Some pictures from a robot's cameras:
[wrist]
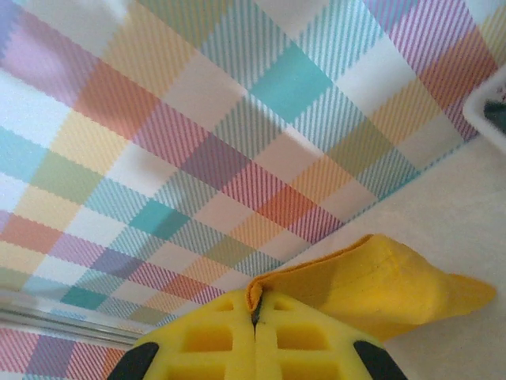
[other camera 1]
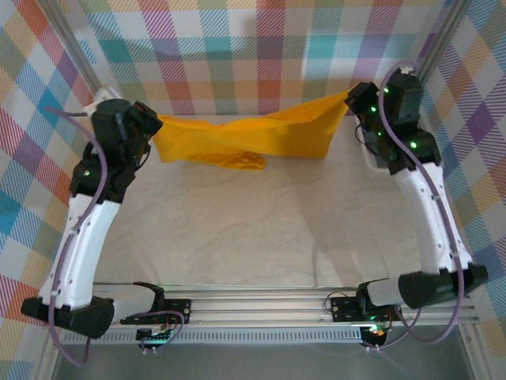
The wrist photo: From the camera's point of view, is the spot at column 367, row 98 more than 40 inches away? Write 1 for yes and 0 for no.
0
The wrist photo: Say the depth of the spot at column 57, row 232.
23.3 inches, roughly.
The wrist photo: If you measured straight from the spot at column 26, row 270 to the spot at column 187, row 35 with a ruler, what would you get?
Roughly 23.9 inches in a straight line.
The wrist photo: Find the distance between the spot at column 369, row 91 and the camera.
The spot at column 369, row 91 sits about 18.2 inches away.
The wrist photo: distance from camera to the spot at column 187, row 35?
Approximately 15.1 inches.
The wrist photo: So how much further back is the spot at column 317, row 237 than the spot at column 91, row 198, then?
Around 5.4 inches deeper.
